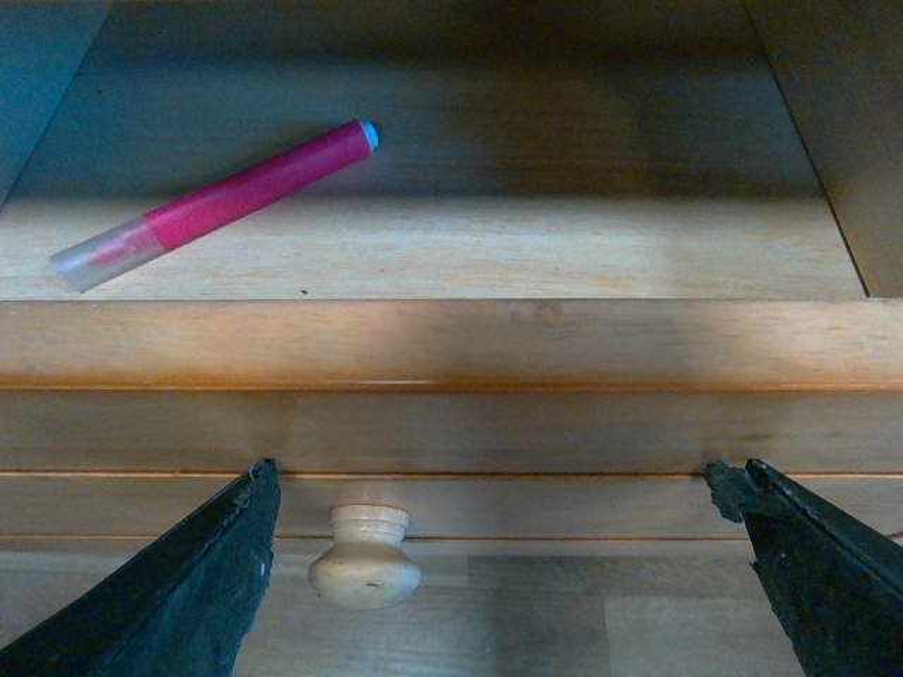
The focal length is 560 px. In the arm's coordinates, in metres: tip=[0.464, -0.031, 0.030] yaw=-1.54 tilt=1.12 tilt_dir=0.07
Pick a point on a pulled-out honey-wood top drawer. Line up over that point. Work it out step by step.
Pulled-out honey-wood top drawer: at (452, 347)
Where the gripper would land: (496, 471)
Offset right in the picture ~ -0.006 m
Offset up in the picture ~ 0.002 m
Picture right, in the arm's axes = (cos(yaw), sin(yaw)) = (cos(-1.54), sin(-1.54)) = (0.031, -1.000)
Picture up, in the arm's axes = (-sin(yaw), cos(yaw)) = (1.000, 0.031)
Move = offset right * picture right + offset up * picture up = -0.006 * (0.031, -1.000) + 0.002 * (1.000, 0.031) = (0.002, 0.006) m
New position = tip + move = (0.464, -0.031) + (0.002, 0.006) = (0.466, -0.025) m
Distance to move = sqrt(0.002**2 + 0.006**2) = 0.006 m
Lined up before moving (within 0.02 m)? 0.006 < 0.02, so yes
